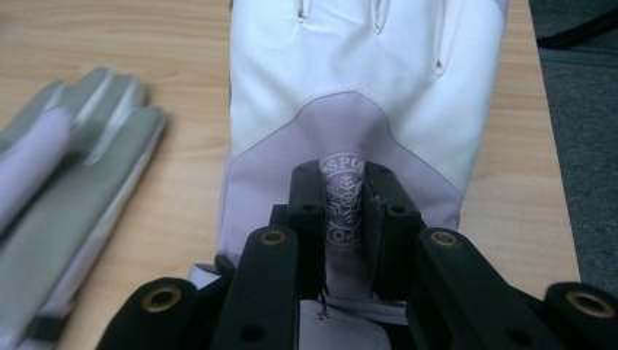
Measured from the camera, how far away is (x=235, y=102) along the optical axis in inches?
5.23

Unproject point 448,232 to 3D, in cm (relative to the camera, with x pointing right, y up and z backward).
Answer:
(3.3, -1.4, -7.4)

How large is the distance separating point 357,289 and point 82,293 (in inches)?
7.19

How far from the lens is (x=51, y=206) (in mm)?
188

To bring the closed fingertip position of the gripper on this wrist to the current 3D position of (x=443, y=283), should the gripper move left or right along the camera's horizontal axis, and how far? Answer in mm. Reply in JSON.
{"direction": "right", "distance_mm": 16}

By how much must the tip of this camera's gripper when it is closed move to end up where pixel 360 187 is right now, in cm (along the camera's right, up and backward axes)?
(0.7, 0.3, 1.8)

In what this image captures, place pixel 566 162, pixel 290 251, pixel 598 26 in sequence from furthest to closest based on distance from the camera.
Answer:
pixel 598 26 → pixel 566 162 → pixel 290 251

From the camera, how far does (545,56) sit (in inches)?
40.88

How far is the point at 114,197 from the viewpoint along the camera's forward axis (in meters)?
0.201

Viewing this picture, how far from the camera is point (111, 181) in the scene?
20.3 centimetres

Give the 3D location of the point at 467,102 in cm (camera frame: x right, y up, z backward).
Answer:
(6.4, 2.9, -12.7)

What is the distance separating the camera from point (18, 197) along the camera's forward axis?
0.179 metres

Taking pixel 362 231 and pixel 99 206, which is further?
pixel 99 206

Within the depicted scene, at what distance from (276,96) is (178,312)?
0.267ft

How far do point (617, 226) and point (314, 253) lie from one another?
3.437 ft

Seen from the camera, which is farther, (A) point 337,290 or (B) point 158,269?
(B) point 158,269

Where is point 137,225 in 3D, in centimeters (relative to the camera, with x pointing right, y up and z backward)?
(-11.3, -3.4, -20.9)

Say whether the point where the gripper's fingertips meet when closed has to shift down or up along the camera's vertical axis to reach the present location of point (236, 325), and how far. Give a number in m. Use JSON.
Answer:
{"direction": "down", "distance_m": 0.017}

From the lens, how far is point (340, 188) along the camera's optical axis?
9.4cm

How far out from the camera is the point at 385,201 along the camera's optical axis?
0.263 ft

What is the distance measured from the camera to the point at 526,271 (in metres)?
0.175

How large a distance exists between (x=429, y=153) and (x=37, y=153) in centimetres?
21.0

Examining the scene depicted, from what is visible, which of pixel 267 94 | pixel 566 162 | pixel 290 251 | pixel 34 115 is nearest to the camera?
pixel 290 251

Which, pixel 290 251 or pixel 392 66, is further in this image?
pixel 392 66

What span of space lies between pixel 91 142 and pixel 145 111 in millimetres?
41

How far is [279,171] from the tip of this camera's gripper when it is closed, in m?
0.023

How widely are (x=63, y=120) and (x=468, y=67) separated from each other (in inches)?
8.55
